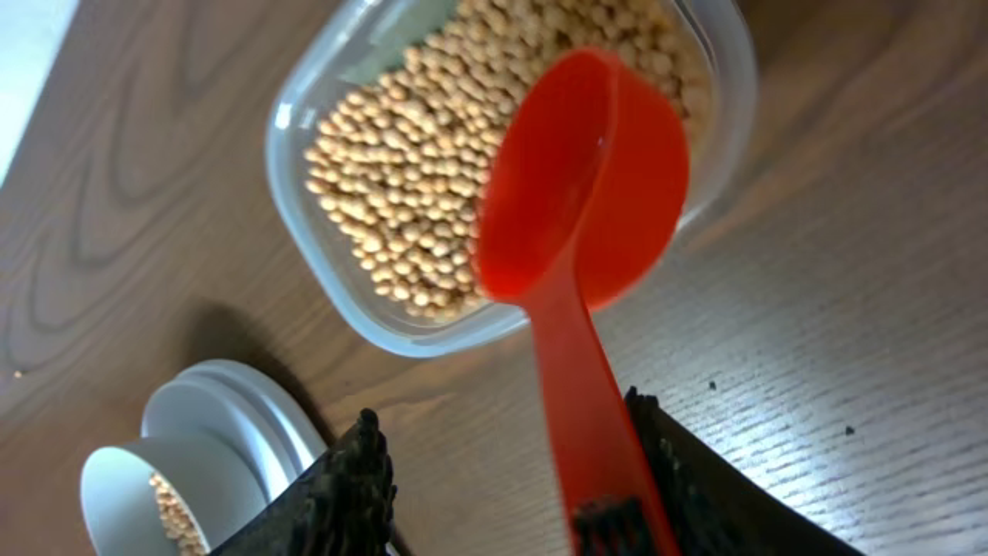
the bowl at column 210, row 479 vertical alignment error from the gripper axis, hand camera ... 143 millimetres down.
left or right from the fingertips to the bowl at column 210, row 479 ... Left.
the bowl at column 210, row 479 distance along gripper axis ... 127 millimetres.
